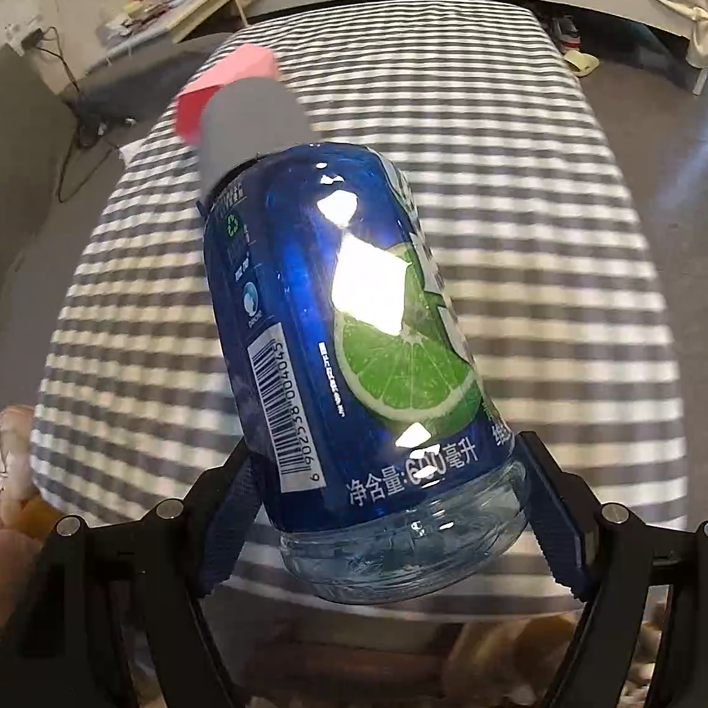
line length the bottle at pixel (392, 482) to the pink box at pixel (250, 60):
0.304 meters
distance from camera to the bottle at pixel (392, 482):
0.078 meters
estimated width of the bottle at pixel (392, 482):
0.063 meters
